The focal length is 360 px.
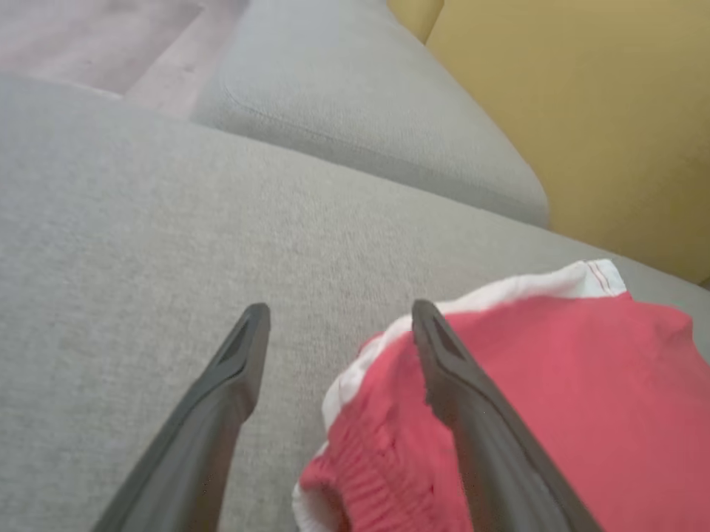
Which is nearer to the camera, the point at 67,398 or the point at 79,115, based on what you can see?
the point at 67,398

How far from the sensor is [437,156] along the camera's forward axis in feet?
1.686

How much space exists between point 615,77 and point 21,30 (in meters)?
1.541

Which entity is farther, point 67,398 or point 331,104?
point 331,104

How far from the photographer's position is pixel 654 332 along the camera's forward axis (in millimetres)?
246

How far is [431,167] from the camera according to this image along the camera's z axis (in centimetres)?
50.5

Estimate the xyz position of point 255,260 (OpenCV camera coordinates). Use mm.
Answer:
(-51, -3, 185)

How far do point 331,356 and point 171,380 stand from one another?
6.5 centimetres

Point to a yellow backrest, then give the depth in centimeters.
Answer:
(605, 111), 61.0 centimeters

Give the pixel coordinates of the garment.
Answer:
(575,392)

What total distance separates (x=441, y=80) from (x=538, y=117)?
22.2 centimetres

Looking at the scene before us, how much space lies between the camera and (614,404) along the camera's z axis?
0.183 m

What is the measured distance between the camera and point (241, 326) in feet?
0.299

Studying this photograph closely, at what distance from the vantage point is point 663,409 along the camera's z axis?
0.191 m

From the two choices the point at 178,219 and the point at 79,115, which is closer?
the point at 178,219

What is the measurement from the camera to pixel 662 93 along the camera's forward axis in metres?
0.532

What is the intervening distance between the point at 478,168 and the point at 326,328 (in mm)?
452

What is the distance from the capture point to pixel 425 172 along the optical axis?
1.649ft

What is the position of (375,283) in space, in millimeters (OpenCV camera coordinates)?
(11, 10, 206)
